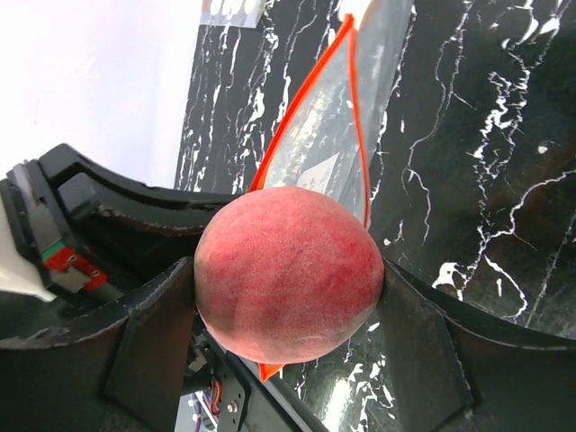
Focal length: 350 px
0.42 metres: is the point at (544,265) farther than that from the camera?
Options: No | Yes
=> No
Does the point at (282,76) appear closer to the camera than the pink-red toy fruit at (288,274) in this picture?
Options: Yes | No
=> No
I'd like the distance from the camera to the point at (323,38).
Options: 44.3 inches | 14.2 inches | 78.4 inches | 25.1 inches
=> 14.2 inches
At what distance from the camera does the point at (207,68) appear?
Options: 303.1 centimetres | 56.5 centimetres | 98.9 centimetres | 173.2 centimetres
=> 56.5 centimetres
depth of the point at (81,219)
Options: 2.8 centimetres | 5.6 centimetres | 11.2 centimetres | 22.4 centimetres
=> 11.2 centimetres
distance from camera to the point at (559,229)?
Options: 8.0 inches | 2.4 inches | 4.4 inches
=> 8.0 inches
